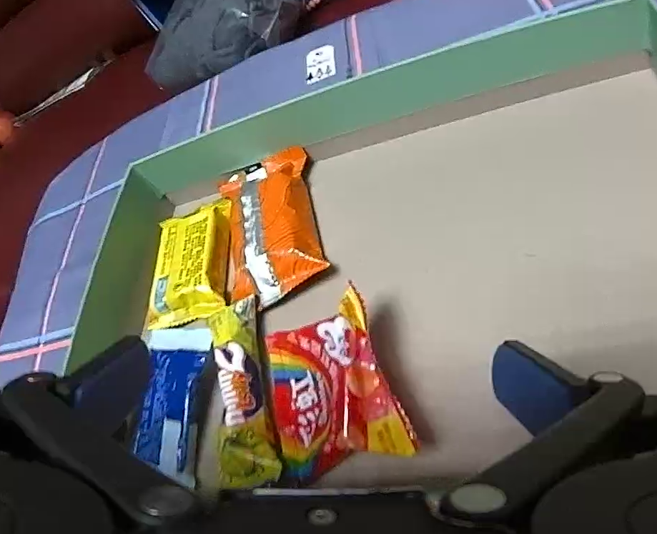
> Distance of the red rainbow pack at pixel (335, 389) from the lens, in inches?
9.3 in
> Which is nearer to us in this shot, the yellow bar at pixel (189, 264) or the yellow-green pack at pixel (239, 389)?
the yellow-green pack
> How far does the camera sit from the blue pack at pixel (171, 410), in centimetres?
28.4 cm
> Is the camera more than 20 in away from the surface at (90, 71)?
yep
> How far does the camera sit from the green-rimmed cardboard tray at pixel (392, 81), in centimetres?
30.3 cm
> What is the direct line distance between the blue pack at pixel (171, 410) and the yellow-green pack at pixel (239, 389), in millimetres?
50 mm
